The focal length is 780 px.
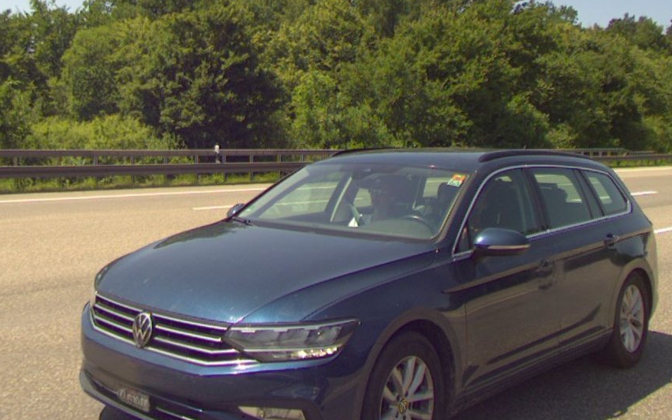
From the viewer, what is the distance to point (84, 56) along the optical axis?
2837 inches

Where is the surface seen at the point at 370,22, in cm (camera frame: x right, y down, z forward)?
(276, -1495, 6606)

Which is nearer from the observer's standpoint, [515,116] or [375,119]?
[375,119]

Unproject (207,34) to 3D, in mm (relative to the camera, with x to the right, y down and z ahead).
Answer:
(-5393, -7207, 32732)

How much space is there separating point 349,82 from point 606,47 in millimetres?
34061

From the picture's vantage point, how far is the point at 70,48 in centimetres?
7266

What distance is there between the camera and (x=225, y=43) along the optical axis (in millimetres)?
34146

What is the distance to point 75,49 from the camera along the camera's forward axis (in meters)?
72.1

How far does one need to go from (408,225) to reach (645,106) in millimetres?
67554

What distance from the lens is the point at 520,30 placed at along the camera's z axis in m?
61.5

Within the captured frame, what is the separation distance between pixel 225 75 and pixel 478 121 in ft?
72.6

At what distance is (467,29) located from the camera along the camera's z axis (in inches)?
1995

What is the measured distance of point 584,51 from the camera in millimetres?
59857

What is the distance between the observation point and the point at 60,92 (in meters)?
72.0

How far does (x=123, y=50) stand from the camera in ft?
230

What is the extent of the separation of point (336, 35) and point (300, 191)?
5709cm

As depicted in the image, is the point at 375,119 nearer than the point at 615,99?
Yes

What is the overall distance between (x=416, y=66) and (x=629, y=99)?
27.4 metres

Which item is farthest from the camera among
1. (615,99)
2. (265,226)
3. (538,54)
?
(615,99)

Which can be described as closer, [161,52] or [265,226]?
[265,226]

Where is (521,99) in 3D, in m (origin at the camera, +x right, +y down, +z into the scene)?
(12.32, -7.36, 57.32)

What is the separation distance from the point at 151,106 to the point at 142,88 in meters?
1.37

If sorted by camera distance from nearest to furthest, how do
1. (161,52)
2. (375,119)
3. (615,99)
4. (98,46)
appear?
(161,52)
(375,119)
(615,99)
(98,46)
